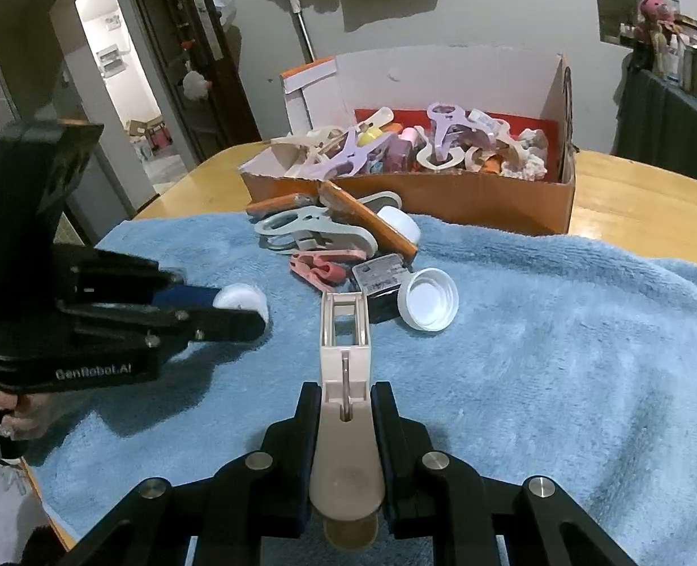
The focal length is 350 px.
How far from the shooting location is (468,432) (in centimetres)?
13.5

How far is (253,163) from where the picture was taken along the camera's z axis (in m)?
0.317

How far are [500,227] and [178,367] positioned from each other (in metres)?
0.226

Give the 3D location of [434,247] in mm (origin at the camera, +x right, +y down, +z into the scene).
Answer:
(55, -23, 220)

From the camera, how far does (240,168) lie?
305 millimetres

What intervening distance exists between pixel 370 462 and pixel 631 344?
15.9cm

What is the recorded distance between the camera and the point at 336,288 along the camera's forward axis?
21.3cm

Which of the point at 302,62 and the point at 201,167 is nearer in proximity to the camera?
the point at 201,167

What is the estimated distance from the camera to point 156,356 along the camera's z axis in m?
0.124

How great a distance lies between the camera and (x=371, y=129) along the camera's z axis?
12.54 inches

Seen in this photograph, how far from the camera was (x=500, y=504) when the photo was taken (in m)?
0.061

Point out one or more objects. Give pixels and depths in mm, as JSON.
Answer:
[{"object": "white cap", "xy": [429, 300], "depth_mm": 178}, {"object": "beige clothes peg", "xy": [345, 362], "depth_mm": 119}]

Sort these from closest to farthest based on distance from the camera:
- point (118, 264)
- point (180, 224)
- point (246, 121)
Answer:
1. point (118, 264)
2. point (180, 224)
3. point (246, 121)

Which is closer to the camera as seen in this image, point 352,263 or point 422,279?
point 422,279

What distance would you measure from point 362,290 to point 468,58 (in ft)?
1.000

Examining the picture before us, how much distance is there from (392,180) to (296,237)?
0.249 ft

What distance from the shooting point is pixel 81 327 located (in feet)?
0.369

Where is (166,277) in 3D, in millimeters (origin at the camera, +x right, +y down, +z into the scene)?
(-106, -4, 184)
